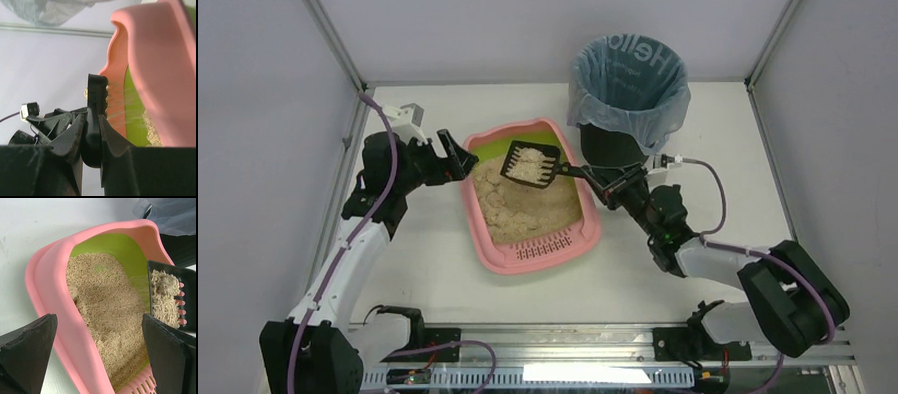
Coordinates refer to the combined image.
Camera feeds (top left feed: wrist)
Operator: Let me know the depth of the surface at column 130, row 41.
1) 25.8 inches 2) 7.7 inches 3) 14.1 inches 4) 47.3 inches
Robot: 2) 7.7 inches
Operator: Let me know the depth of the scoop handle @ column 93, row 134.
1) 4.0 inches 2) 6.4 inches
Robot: 1) 4.0 inches
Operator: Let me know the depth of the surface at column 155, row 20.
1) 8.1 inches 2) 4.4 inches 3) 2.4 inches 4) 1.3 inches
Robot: 1) 8.1 inches
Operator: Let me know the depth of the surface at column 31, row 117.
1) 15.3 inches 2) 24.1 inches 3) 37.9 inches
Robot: 1) 15.3 inches
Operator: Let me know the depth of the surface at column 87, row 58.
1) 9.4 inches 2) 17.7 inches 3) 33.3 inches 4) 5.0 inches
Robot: 3) 33.3 inches
